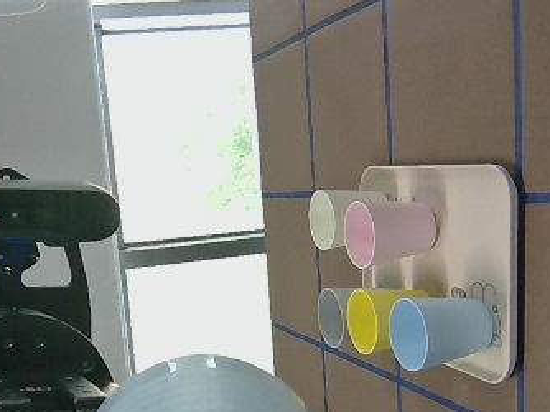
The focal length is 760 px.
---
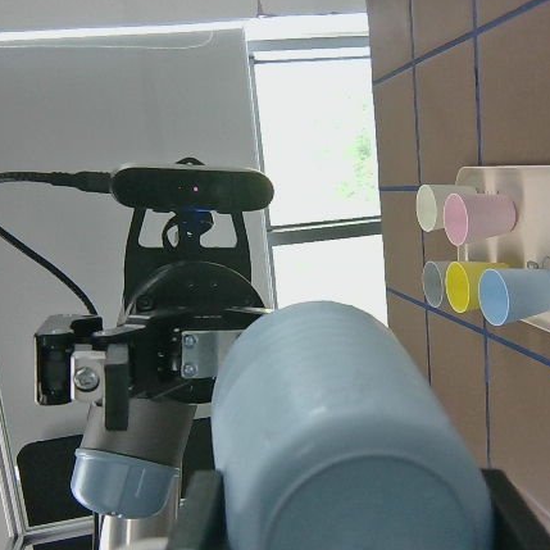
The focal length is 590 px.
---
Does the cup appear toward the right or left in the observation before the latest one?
right
